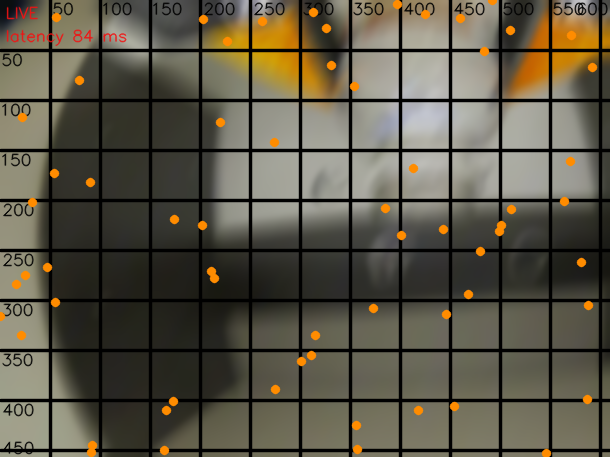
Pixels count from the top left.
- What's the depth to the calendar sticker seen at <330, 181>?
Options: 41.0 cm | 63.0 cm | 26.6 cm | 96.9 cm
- 41.0 cm
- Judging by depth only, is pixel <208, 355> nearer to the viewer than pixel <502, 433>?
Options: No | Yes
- No
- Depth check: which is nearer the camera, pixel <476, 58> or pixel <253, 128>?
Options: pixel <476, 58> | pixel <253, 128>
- pixel <476, 58>
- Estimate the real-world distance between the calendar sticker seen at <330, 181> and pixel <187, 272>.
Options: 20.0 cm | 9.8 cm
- 20.0 cm
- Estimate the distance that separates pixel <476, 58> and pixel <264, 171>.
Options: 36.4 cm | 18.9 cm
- 36.4 cm
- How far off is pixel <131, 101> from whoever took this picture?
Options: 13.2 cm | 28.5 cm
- 28.5 cm
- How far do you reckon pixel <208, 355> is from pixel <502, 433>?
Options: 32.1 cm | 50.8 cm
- 32.1 cm
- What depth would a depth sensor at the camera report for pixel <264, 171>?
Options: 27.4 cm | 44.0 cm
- 44.0 cm
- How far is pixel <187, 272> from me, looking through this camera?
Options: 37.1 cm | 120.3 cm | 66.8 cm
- 37.1 cm
